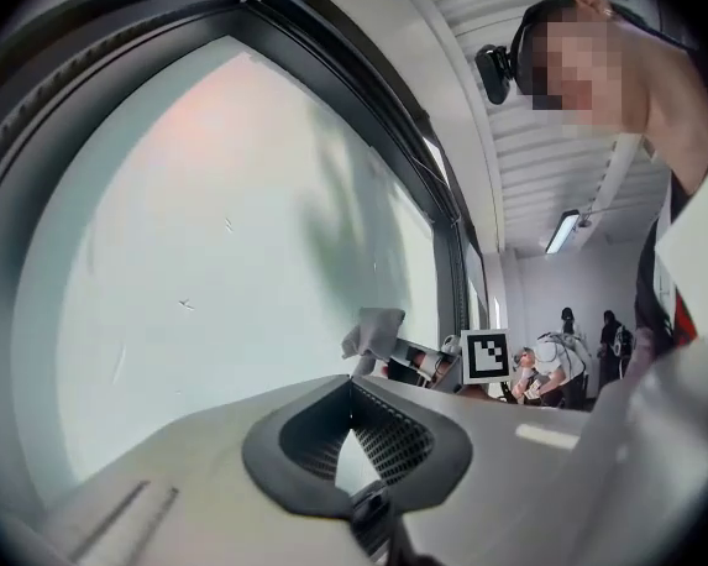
The distance between the lens and point (337, 161) is 29.9 centimetres.
Looking through the camera, point (324, 143) is about 27.7 centimetres away.
Out of point (208, 394) and point (451, 146), the one further from the camera is point (451, 146).
